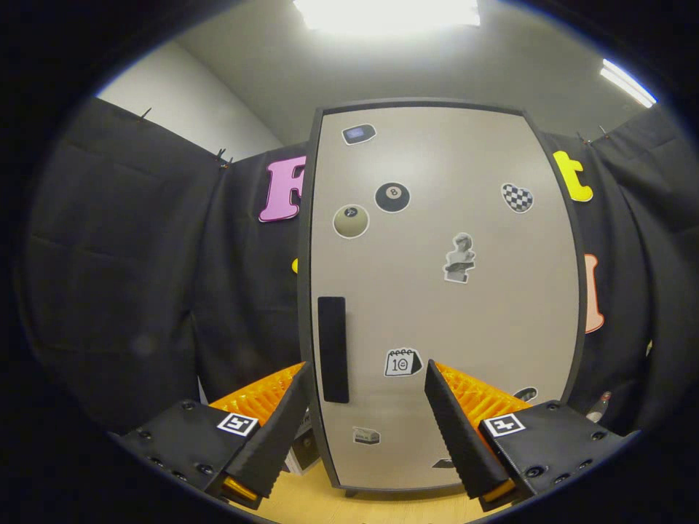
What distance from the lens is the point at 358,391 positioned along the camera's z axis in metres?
0.253

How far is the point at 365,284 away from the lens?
27.4cm

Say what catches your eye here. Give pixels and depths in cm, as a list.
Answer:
- closed shoe cabinet [443, 306]: 24.8 cm

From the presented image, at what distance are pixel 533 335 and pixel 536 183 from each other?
9.38 inches

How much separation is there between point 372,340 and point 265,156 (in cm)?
118.1

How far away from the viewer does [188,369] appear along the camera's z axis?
0.783 meters

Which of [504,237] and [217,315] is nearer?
[504,237]

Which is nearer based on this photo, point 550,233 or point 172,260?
point 550,233

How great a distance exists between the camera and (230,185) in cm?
110.6

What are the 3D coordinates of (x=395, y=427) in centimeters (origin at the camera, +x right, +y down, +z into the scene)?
(5.1, 24.5, 23.3)

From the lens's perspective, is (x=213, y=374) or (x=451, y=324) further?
(x=213, y=374)

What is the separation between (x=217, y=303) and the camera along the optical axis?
95.1 cm

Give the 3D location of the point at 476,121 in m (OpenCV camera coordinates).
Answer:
(0.193, -0.265, 0.277)

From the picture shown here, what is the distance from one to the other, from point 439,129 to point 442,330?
324 mm

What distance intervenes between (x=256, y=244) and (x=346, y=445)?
876 mm

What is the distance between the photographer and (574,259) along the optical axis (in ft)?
0.687

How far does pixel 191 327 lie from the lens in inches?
34.50

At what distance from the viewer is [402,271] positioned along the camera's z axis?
10.48 inches
